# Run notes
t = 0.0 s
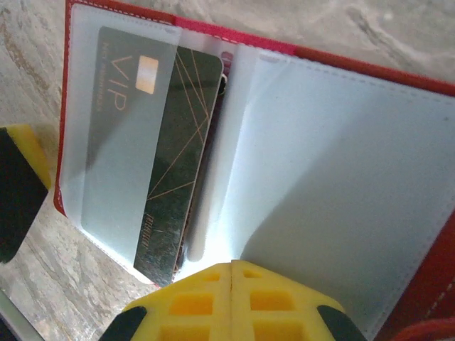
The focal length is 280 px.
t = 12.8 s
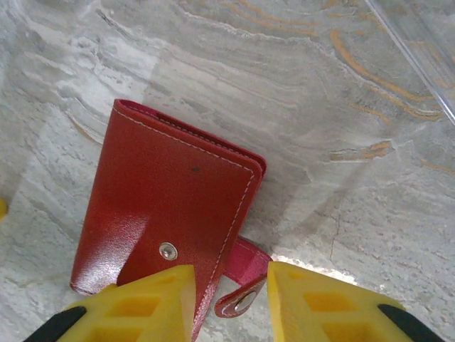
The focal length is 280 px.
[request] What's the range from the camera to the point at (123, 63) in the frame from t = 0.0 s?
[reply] 104 mm
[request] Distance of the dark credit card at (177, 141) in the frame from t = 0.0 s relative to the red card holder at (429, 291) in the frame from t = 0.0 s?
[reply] 83 mm
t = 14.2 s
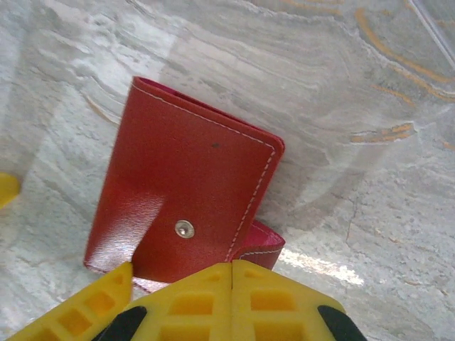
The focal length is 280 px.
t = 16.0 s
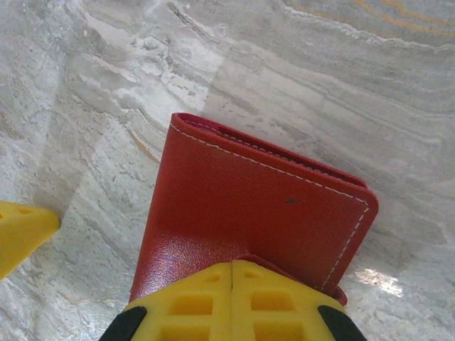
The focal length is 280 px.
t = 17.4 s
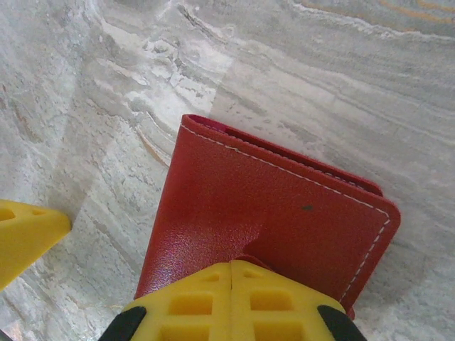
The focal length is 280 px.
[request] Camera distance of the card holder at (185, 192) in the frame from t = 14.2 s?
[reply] 117 mm
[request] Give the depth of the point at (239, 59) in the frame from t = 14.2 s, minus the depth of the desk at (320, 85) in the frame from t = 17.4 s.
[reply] 33 mm
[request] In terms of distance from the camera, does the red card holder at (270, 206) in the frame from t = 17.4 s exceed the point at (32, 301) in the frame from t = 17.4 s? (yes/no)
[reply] no
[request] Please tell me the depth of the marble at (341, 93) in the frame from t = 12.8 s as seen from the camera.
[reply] 113 mm
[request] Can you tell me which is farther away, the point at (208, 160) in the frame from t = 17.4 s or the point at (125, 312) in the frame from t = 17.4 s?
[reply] the point at (208, 160) in the frame from t = 17.4 s
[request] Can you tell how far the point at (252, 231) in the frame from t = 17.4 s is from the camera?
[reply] 91 mm
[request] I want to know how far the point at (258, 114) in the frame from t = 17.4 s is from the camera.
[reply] 101 mm
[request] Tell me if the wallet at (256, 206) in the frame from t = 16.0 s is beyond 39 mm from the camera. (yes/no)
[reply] yes
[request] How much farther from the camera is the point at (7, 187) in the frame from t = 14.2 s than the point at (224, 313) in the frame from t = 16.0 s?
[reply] 103 mm
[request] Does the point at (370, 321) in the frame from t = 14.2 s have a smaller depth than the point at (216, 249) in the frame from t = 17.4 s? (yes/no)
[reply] no
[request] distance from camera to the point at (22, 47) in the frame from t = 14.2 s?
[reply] 152 mm
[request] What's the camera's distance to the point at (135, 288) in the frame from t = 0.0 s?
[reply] 135 mm
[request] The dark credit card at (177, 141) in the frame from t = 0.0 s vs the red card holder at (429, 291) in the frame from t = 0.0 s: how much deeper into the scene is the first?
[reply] 26 mm
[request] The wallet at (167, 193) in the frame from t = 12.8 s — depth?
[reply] 117 mm
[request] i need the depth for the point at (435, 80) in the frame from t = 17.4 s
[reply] 77 mm
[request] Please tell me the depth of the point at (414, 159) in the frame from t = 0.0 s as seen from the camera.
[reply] 65 mm
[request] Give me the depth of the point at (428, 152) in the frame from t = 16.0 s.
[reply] 86 mm
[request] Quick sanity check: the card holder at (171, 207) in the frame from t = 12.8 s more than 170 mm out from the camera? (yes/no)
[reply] no
